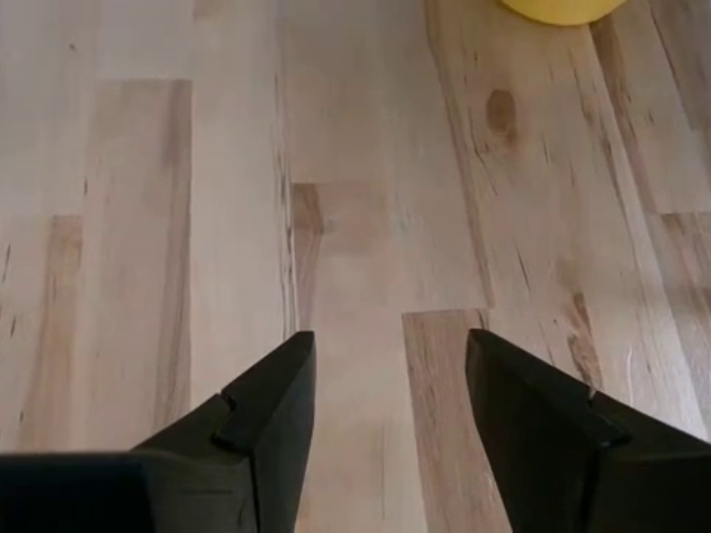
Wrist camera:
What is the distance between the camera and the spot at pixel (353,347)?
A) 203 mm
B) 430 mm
A)

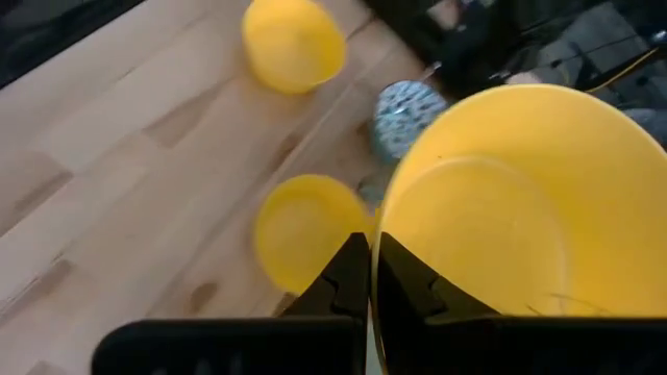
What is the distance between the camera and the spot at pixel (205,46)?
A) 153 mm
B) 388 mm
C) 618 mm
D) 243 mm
B)

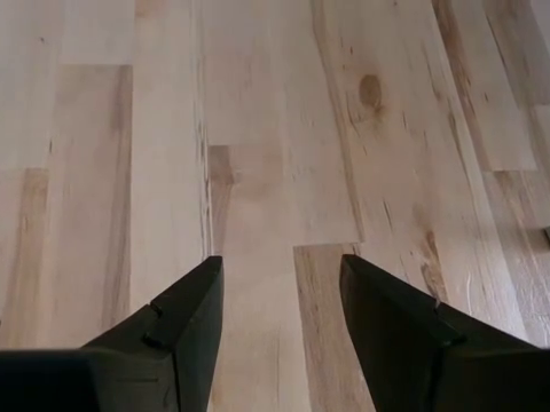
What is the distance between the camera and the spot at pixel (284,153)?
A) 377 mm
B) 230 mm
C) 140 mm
B)

